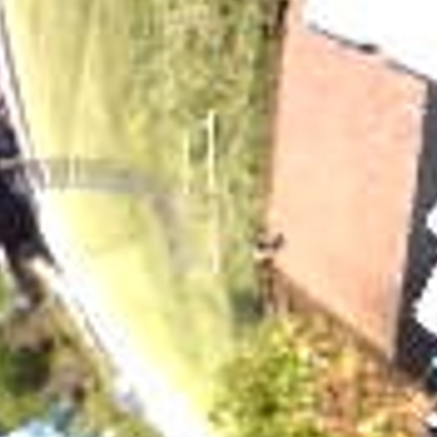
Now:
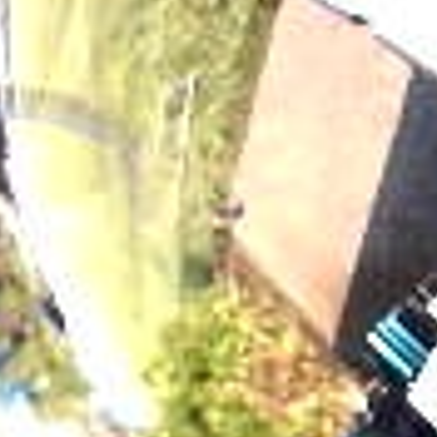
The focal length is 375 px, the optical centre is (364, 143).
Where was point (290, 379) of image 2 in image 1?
[356, 399]
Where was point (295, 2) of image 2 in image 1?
[300, 33]
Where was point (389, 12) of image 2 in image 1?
[399, 34]
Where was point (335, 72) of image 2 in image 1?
[351, 95]
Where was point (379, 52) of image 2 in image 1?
[393, 72]
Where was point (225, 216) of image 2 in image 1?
[266, 248]
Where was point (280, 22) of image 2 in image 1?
[288, 54]
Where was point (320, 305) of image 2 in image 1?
[373, 322]
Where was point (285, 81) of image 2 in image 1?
[303, 109]
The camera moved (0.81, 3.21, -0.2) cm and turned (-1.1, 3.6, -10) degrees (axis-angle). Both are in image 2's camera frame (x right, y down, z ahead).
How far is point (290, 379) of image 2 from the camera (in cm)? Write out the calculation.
Match in image 1: (356, 399)
Lens distortion: too large to triangulate
Depth by eye ≈ 173.2 cm
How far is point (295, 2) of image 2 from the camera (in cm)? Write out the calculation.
Match in image 1: (300, 33)
Lens distortion: too large to triangulate
Depth by eye ≈ 133.9 cm
